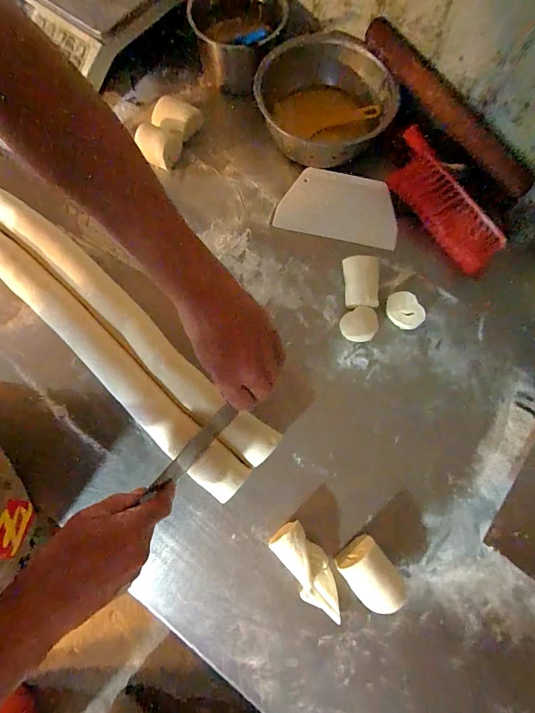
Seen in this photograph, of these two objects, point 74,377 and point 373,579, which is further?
point 74,377

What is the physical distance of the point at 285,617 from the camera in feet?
1.363

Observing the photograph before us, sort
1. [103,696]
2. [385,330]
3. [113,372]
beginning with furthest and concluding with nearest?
[103,696] > [385,330] > [113,372]

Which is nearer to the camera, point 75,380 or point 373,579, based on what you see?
point 373,579

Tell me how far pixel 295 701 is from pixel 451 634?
0.634 feet

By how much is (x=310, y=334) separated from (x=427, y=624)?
0.378 meters

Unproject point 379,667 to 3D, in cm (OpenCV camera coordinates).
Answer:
(12.6, 35.0, 40.0)

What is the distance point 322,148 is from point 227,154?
155mm

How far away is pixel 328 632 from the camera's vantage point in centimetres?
41.0

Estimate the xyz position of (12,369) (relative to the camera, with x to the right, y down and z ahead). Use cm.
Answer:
(-34.8, 1.8, 48.5)

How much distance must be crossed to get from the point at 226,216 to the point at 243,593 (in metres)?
0.519

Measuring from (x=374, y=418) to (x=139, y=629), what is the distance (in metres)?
1.115

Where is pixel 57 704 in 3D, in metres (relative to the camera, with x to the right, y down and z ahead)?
(-0.606, 1.006, 1.025)

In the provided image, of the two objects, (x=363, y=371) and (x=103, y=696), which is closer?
(x=363, y=371)

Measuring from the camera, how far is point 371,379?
1.602ft

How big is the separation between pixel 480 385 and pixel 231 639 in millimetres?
445

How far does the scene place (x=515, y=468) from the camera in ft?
1.487

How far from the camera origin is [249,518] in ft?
1.454

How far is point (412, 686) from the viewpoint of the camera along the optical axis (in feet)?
1.306

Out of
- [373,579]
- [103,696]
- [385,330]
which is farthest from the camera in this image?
[103,696]

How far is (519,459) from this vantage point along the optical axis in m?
0.458

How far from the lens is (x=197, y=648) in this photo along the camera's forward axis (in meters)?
0.404

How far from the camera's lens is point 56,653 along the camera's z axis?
106.1 centimetres
